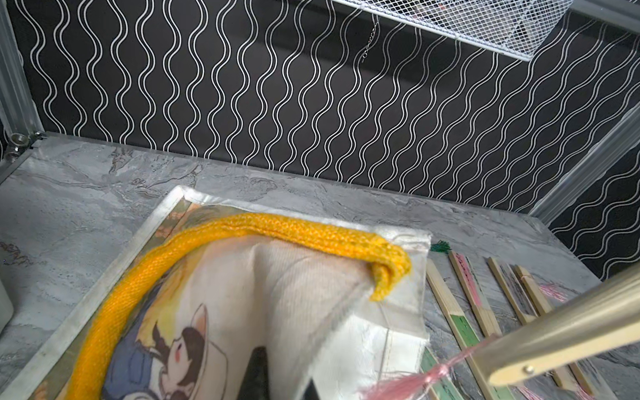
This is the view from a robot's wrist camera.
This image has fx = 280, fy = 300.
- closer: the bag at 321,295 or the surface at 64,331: bag at 321,295
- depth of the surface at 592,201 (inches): 29
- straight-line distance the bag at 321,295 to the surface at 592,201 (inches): 35
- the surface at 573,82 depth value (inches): 25
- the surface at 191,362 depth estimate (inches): 4
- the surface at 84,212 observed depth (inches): 14
